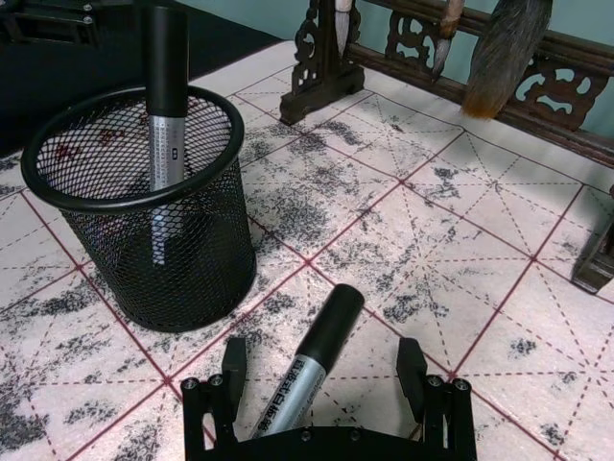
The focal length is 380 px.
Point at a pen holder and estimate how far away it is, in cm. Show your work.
Position in the image: (86, 162)
Endpoints: (127, 90), (148, 327)
Size in pixels = sqrt((148 - 127)^2 + (327 - 90)^2) = 238 px
True size ≈ 12.1 cm
Depth = focal length * true size / size in pixels = 380 * 12.1 / 238 = 19.3 cm
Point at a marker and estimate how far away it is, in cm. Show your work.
Position in the image: (318, 351)
Endpoints: (294, 358), (325, 375)
Size in pixels = sqrt((325 - 294)^2 + (375 - 358)^2) = 35 px
True size ≈ 1.6 cm
Depth = focal length * true size / size in pixels = 380 * 1.6 / 35 = 17.4 cm
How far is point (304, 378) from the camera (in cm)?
16.9
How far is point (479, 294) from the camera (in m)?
0.21
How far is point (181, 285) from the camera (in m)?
0.17
